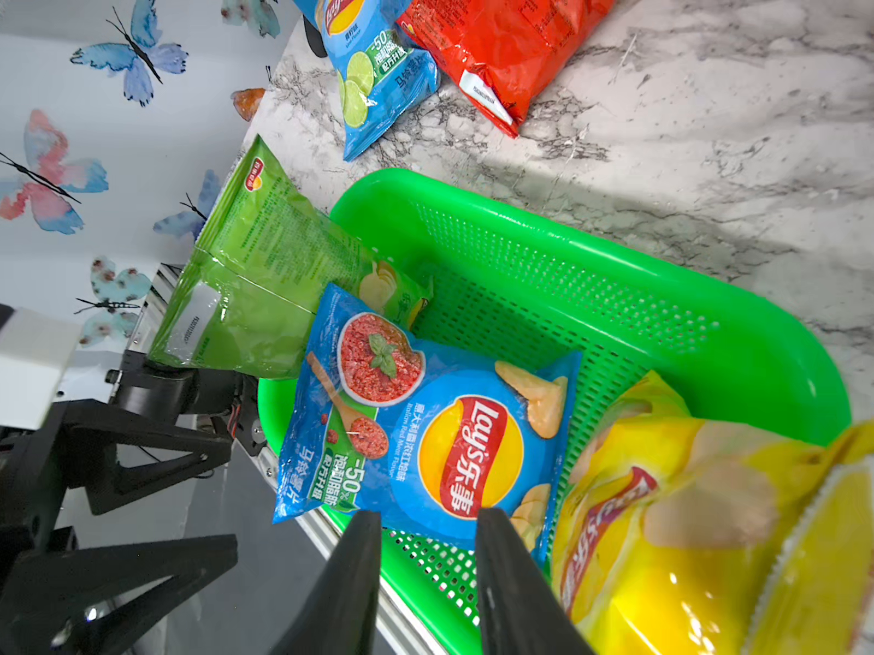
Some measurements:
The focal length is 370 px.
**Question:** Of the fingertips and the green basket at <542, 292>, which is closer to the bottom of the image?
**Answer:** the fingertips

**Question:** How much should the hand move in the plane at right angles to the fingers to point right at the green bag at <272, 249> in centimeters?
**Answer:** 10.7 left, 1.7 up

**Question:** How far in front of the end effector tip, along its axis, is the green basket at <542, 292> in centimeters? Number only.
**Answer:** 24.2

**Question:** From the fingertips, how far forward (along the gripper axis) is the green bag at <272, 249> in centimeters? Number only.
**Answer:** 19.3

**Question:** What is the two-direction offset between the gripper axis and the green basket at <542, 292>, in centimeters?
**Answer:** 10.7 right, 3.3 down

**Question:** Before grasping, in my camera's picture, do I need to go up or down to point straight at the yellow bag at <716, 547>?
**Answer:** down

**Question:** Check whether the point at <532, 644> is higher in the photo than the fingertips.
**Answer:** no

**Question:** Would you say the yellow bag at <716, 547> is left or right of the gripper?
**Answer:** right

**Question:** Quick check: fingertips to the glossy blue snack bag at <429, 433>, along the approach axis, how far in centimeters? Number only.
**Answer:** 11.8

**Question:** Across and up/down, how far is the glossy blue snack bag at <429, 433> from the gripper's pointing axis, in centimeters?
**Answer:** 0.5 right, 7.4 down

